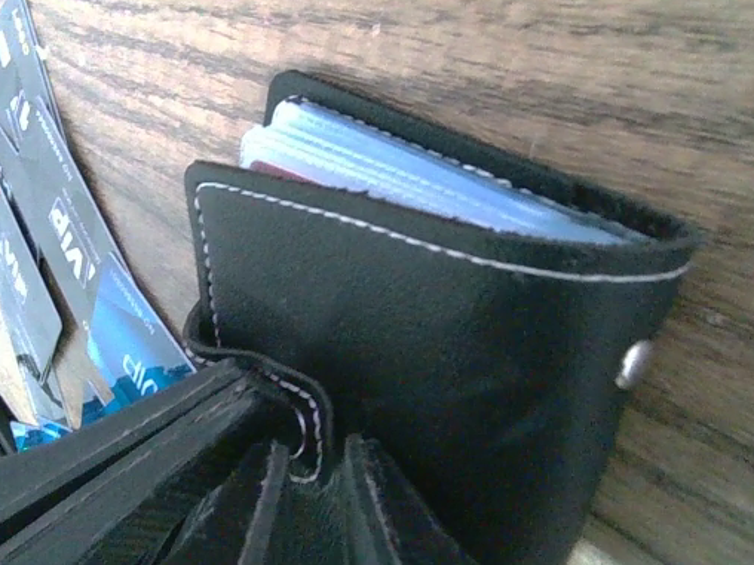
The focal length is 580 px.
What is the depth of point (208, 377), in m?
0.101
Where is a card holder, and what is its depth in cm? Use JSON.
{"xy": [466, 346], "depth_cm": 7.5}
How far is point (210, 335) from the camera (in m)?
0.116
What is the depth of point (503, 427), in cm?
7.5
